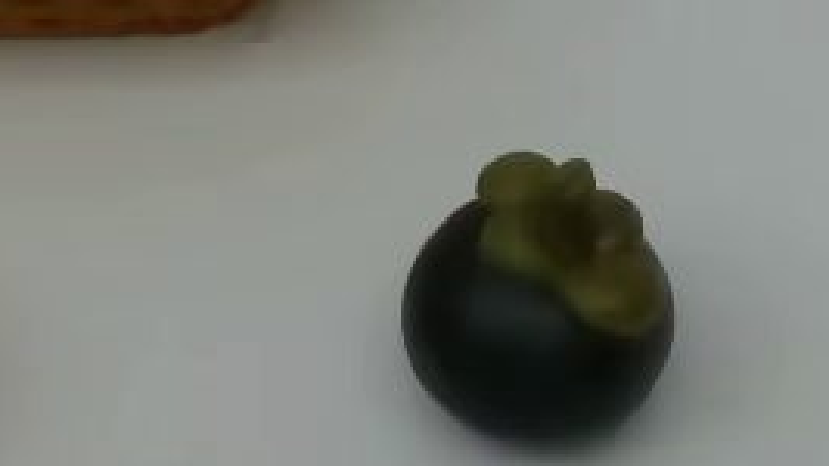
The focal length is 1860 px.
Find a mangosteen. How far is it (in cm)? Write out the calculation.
Location: (535, 299)
Endpoints: (458, 418), (630, 202)
Span in the image = sqrt((630 - 458)^2 + (418 - 202)^2) = 276 px
Real span ≈ 6.2 cm
Depth = focal length * real span / span in the image = 1860 * 6.2 / 276 = 41.8 cm
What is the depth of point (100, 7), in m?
0.52
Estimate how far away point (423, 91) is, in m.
0.52
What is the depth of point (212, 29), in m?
0.54
